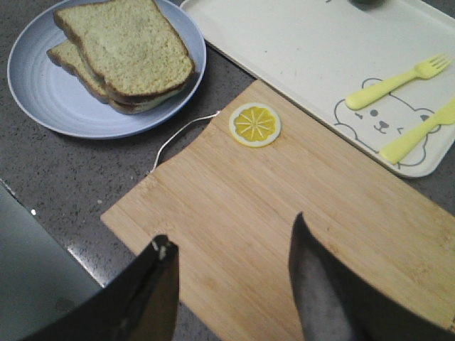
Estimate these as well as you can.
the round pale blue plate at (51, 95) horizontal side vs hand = left
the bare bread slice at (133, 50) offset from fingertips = left by 4.2 inches, up by 2.0 inches, forward by 12.0 inches
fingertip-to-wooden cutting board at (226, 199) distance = 9.3 inches
